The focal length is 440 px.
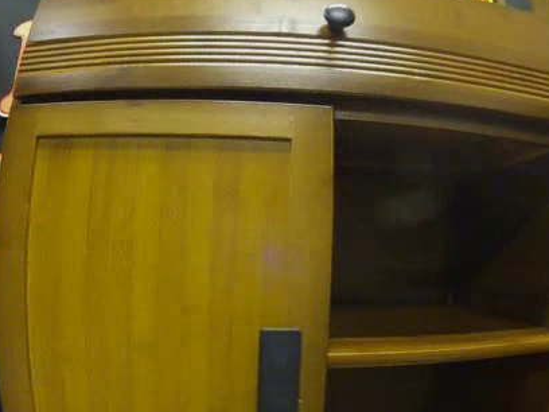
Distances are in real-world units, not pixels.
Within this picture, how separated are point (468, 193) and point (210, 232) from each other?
0.484 metres

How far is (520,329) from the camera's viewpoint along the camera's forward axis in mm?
395

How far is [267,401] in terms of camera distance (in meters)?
0.288

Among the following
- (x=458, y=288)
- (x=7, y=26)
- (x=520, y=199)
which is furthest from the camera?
(x=7, y=26)

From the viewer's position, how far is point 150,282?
31.9cm

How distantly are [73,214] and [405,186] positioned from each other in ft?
1.707

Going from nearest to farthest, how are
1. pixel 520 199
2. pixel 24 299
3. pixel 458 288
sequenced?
pixel 24 299 < pixel 520 199 < pixel 458 288

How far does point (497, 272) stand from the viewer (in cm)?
53.6

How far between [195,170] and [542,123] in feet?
1.078

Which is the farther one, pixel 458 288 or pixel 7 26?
pixel 7 26

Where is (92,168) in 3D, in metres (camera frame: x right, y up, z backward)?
(-0.147, 0.036, -0.326)

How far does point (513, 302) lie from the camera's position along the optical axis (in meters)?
0.481

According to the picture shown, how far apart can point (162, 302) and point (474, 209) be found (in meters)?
0.508

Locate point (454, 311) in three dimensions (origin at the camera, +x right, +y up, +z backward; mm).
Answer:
(261, -169, -565)

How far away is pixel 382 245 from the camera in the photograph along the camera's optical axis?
678mm

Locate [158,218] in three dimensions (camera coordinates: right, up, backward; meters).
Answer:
(-0.091, -0.011, -0.326)

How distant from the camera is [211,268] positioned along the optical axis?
325 millimetres

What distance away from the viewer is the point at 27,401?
0.953ft

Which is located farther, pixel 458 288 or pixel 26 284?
pixel 458 288

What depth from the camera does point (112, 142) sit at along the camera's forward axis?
1.081ft

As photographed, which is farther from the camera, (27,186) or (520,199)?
(520,199)

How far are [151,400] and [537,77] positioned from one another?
0.492 metres

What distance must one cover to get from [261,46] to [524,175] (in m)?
0.367
